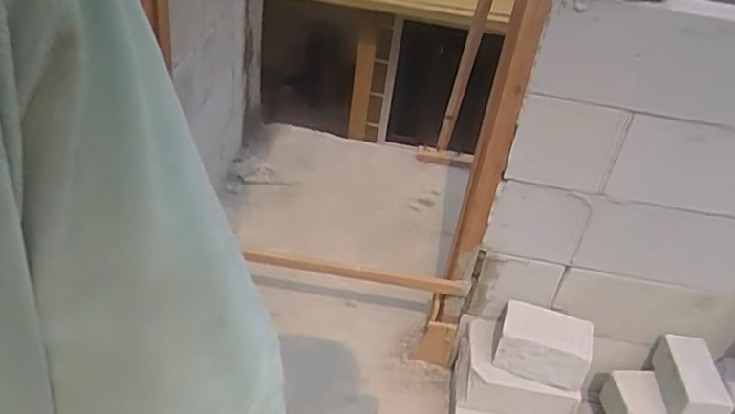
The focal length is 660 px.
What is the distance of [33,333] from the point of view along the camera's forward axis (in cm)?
19.9

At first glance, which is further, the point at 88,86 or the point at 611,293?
the point at 611,293

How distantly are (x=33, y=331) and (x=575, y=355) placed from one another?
139.5 cm

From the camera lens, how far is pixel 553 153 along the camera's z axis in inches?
53.31

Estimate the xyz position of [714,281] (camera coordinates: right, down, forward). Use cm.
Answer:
(75.7, 16.3, 144.5)

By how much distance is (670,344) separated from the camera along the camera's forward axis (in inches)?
60.78

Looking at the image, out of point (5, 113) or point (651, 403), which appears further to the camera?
point (651, 403)

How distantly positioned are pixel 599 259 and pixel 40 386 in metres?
1.430

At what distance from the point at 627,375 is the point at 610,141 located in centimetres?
59.2

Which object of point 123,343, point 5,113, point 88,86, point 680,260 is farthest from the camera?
point 680,260

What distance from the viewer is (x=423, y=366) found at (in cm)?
171.1

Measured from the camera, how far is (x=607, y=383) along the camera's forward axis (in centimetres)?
157.7

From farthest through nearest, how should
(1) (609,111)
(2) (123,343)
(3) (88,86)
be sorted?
(1) (609,111)
(2) (123,343)
(3) (88,86)

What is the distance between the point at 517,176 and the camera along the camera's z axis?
1.393m

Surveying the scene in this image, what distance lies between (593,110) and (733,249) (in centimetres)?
45.3

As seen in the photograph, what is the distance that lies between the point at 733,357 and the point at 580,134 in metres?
0.685

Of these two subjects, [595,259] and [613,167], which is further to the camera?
[595,259]

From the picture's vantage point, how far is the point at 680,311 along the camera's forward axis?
1.499m

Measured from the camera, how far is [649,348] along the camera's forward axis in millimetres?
1580

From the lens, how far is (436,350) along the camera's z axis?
1671 mm

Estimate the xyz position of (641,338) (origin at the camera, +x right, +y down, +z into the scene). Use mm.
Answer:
(652, 314, 1574)

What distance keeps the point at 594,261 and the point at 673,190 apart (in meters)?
0.240

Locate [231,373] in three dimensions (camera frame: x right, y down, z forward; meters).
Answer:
(-0.052, 0.064, 0.254)
